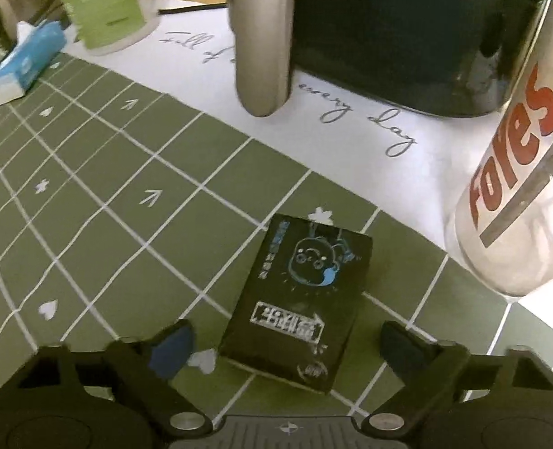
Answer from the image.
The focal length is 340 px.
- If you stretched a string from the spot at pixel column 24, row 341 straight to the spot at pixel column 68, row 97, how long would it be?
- 22.5 cm.
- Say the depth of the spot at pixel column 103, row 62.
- 28.8 cm.
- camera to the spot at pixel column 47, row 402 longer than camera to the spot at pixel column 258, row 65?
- No.
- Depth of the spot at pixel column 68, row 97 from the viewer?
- 26.4 cm.
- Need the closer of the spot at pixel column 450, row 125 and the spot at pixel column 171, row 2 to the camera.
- The spot at pixel column 450, row 125.
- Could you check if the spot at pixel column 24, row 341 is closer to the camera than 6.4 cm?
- No.
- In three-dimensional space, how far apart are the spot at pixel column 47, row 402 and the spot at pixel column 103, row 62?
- 33.6 cm.
